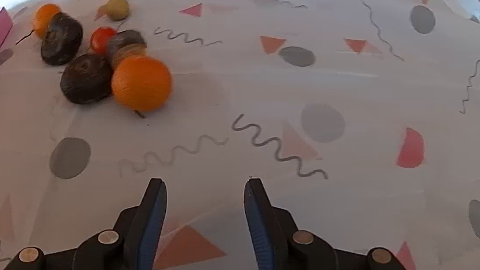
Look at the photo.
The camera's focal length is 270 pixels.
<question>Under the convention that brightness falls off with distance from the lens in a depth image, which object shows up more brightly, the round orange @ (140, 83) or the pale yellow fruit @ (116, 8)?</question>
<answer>The round orange.</answer>
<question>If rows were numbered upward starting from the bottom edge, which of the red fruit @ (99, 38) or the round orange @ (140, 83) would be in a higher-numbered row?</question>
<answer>The red fruit.</answer>
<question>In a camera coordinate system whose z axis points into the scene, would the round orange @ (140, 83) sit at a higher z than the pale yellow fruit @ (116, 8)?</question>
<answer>No.</answer>
